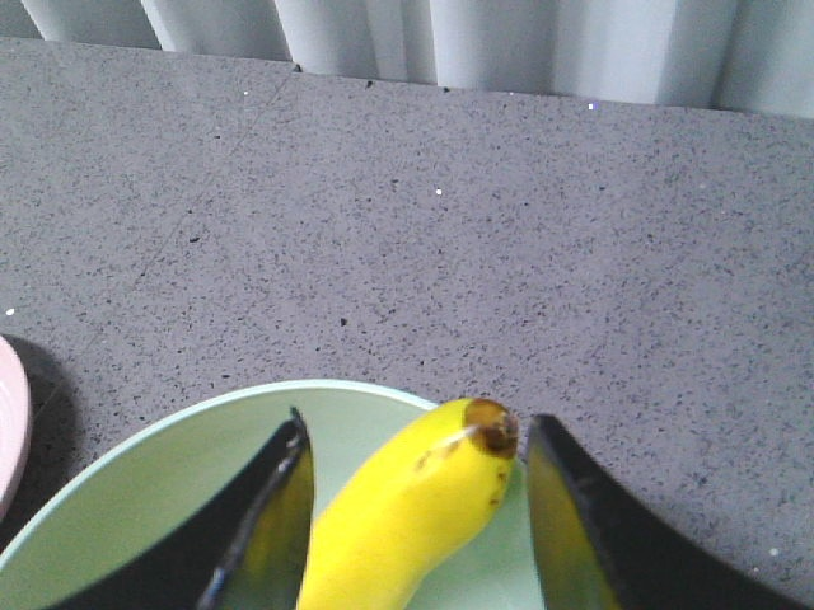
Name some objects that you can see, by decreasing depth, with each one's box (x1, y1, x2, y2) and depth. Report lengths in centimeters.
1. pink plate: [0, 337, 32, 520]; 31.1 cm
2. light green bowl: [0, 380, 543, 610]; 22.0 cm

